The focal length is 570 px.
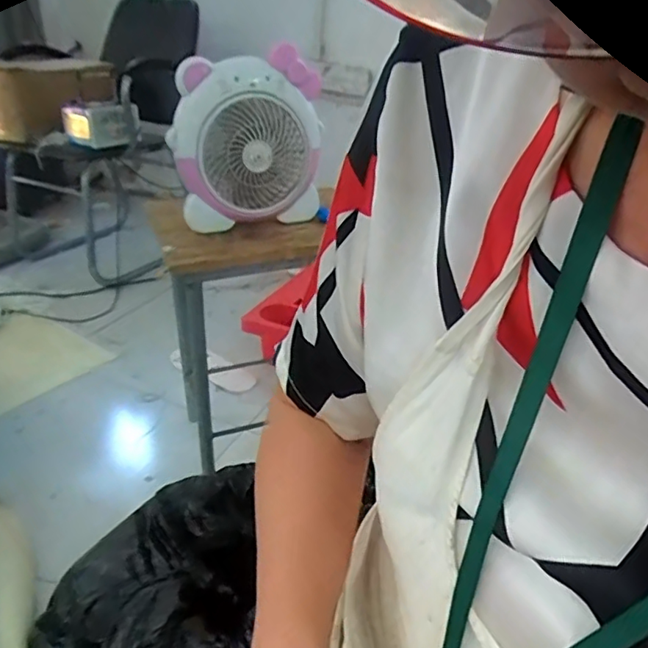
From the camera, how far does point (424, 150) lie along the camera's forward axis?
255mm

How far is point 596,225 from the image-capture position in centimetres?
19.0

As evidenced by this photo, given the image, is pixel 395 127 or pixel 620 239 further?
pixel 395 127

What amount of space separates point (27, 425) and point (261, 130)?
867 millimetres

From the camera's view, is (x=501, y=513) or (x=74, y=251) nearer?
(x=501, y=513)

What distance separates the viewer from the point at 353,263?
0.300 meters

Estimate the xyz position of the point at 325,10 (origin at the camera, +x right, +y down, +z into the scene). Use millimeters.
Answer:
(7, -1168, 2135)

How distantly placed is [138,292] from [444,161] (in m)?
1.855

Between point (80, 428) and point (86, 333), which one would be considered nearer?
point (80, 428)

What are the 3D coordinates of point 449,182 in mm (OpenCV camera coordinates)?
(54, -61, 246)

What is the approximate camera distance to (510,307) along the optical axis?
219 millimetres

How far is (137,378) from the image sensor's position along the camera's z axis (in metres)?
1.475

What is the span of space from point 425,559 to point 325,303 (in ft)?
0.499

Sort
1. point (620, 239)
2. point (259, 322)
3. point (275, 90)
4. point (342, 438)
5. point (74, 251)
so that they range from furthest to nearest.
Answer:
point (74, 251), point (259, 322), point (275, 90), point (342, 438), point (620, 239)

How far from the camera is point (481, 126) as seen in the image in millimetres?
227

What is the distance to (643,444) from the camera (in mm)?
196

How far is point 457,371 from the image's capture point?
238mm

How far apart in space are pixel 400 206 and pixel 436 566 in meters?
0.162

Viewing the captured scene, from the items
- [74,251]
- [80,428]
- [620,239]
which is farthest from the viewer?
[74,251]

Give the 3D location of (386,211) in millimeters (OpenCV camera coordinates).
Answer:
(29, -52, 264)

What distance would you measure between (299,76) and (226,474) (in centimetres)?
66.9

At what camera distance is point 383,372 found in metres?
0.268

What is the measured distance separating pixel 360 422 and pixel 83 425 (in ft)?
3.845
